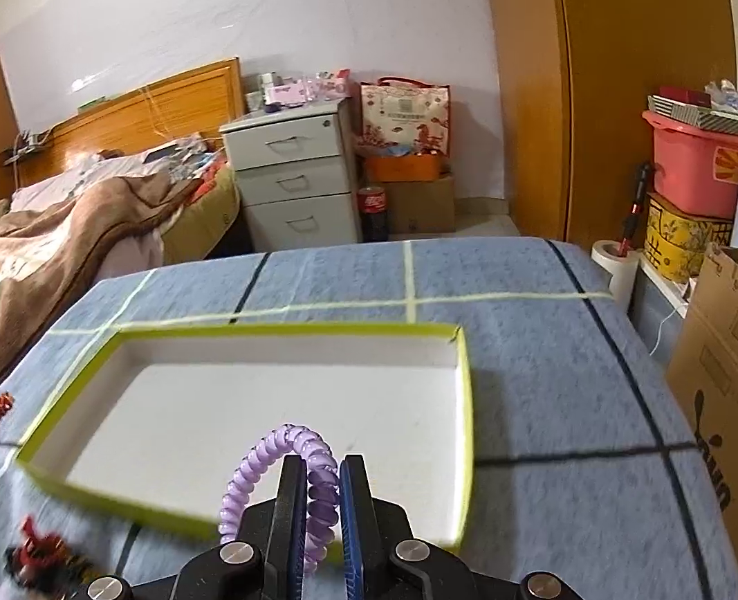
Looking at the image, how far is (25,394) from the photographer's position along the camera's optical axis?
30.2 cm

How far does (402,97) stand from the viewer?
1.50 metres

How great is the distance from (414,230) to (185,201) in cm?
89.7

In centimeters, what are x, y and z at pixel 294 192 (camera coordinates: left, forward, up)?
(24.5, 140.3, 37.1)

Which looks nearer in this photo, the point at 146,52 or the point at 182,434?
the point at 182,434

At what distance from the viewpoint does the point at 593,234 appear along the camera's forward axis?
1.02m

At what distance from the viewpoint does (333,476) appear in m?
0.12

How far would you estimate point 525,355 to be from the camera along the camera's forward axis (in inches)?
11.26

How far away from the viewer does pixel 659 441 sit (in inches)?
8.10

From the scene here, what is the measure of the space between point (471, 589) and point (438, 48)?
183.3cm

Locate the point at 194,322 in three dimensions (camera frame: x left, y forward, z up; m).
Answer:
(0.161, 0.371, -0.018)

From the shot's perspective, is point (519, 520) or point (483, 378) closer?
point (519, 520)

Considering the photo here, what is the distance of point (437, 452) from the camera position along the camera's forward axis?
0.22 m

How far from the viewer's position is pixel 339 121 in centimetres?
130.4

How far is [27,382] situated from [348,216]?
122.3 cm

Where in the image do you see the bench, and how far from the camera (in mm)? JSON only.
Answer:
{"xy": [564, 396], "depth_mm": 248}

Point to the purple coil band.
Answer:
[323, 488]

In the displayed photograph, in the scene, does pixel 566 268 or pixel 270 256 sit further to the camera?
pixel 270 256

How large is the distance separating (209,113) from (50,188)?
0.84m
